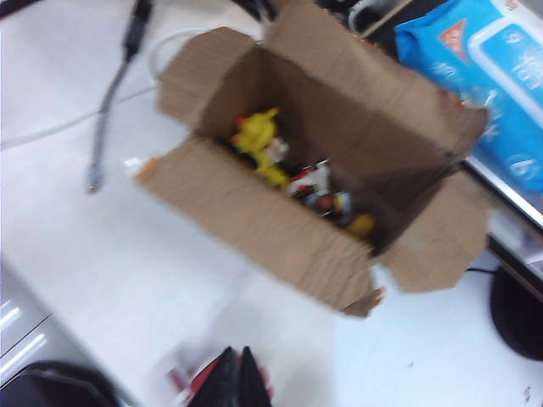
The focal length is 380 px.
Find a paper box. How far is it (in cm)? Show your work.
Pixel: (394, 137)
Endpoints: (171, 63), (476, 254)
Size in pixels = sqrt((476 - 171)**2 + (254 - 63)**2) = 360 px
True size ~ 29.7 cm
Depth = focal length * true size / size in pixels = 380 * 29.7 / 360 = 31.4 cm
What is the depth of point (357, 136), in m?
0.358
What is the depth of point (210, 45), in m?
0.335
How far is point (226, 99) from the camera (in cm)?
34.3
